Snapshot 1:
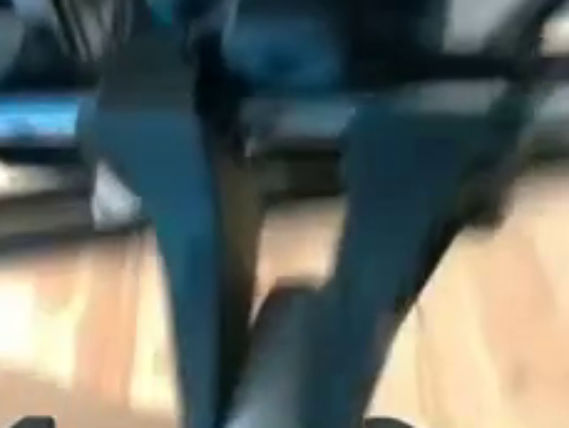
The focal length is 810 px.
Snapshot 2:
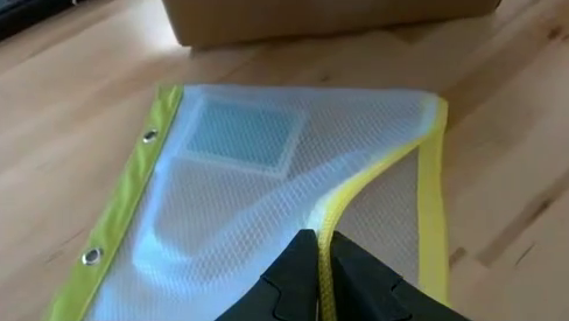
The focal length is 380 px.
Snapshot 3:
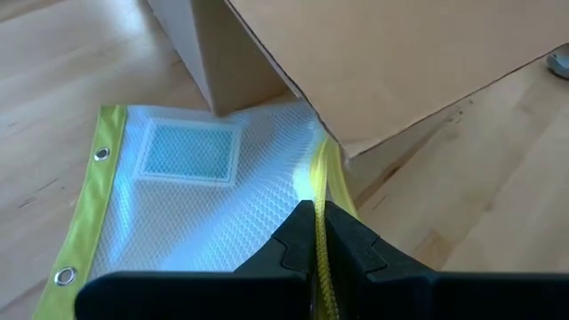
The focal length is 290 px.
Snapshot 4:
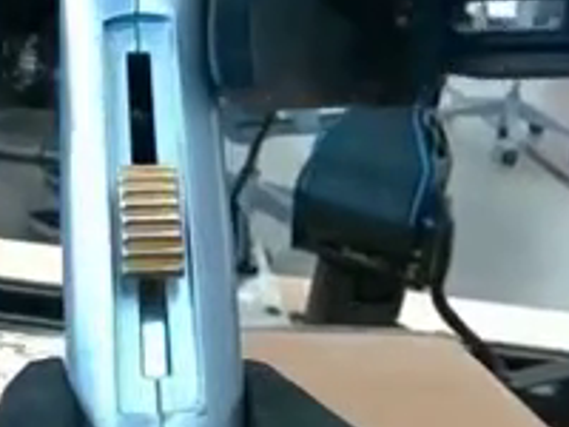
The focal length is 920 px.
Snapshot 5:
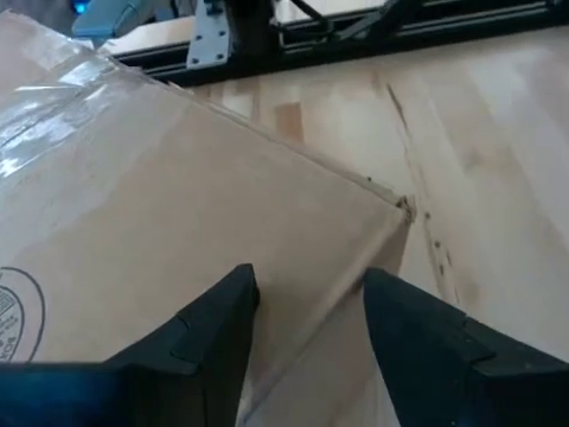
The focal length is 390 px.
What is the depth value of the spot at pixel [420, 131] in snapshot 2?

It's roughly 30.7 centimetres from the lens.

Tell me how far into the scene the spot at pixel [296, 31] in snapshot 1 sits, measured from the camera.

That's 16.5 centimetres.

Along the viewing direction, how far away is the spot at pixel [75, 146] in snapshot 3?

It's roughly 28.6 centimetres from the lens.

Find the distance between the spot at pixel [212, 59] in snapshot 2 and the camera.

Maybe 38.0 centimetres.

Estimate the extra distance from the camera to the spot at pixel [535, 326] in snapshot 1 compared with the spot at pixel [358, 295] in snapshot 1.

The spot at pixel [535, 326] in snapshot 1 is 34.9 centimetres farther back.

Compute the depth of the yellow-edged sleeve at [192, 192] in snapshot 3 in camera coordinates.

About 27.2 centimetres from the camera.

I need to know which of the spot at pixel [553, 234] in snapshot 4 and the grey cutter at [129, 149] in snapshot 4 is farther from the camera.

The spot at pixel [553, 234] in snapshot 4, by depth.

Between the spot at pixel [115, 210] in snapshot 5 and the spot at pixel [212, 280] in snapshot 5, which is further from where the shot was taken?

The farther one is the spot at pixel [115, 210] in snapshot 5.

